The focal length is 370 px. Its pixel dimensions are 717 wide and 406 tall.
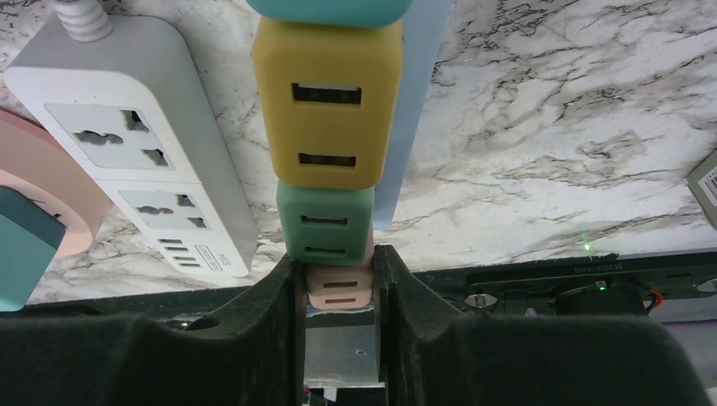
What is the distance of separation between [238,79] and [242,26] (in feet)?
0.078

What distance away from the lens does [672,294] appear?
0.313m

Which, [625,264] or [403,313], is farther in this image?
[625,264]

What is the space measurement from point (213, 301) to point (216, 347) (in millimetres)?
363

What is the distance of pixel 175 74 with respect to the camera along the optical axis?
12.9cm

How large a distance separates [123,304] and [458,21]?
43.0 cm

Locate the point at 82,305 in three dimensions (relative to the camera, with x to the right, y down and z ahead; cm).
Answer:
(-30.6, 11.0, 39.8)

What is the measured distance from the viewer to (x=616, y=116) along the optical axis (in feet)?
0.527

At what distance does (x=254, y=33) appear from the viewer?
0.133 m

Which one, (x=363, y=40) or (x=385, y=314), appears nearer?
(x=363, y=40)

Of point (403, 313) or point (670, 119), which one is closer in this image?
point (403, 313)

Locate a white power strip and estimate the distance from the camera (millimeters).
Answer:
[136, 136], 135 millimeters

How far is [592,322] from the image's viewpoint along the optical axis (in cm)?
3.5

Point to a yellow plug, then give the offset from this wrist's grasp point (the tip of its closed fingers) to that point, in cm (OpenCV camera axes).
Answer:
[328,101], offset (0.1, -3.8, -8.0)

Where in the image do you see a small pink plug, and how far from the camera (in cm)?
(341, 288), 13.3 cm

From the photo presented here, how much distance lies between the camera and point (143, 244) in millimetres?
275

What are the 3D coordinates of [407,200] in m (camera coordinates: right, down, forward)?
(0.027, -0.003, 0.219)

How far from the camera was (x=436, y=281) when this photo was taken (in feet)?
1.024

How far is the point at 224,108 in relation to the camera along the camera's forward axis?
0.534 ft

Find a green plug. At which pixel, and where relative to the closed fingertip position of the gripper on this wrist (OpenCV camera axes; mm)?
(325,229), offset (-3, -12, -47)

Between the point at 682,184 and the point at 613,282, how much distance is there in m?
0.101

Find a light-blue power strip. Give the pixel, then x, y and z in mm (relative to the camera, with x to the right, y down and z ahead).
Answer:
[418,111], at (20, -32, 126)
